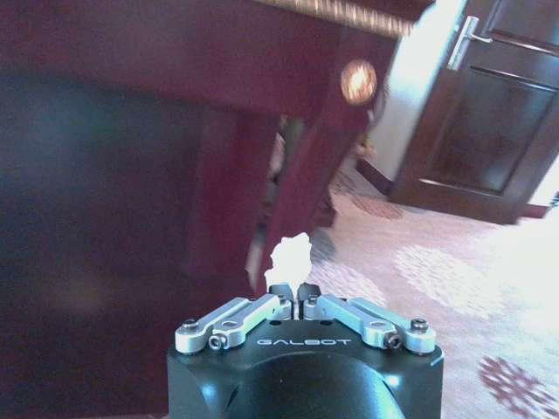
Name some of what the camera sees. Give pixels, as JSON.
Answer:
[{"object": "white crumpled scrap", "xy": [290, 255]}, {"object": "table leg", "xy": [301, 175]}]

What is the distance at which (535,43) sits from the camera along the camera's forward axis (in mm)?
1525

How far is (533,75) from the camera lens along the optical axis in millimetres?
1584

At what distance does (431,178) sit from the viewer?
1.825 metres

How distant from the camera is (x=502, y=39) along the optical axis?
1504 mm

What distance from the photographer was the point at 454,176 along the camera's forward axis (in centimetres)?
182.4

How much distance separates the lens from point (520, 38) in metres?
1.516
